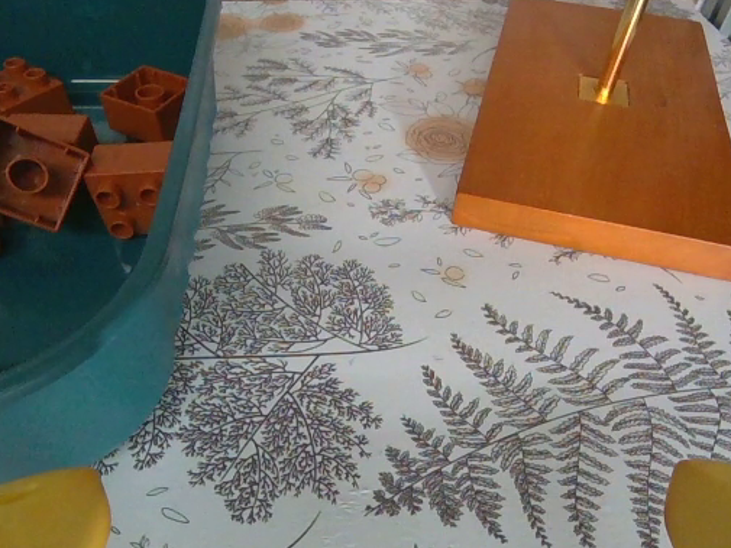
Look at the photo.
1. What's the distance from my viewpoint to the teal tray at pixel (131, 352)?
14.5 cm.
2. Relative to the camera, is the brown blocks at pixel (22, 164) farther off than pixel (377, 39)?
No.
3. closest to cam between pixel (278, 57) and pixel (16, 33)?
Pixel (16, 33).
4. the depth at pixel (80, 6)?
27.8 cm.
